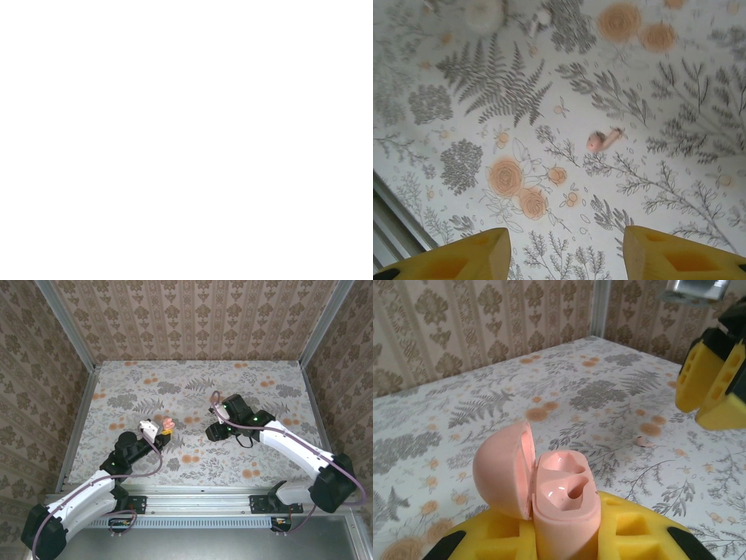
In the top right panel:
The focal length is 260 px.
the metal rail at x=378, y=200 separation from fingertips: 0.338 meters
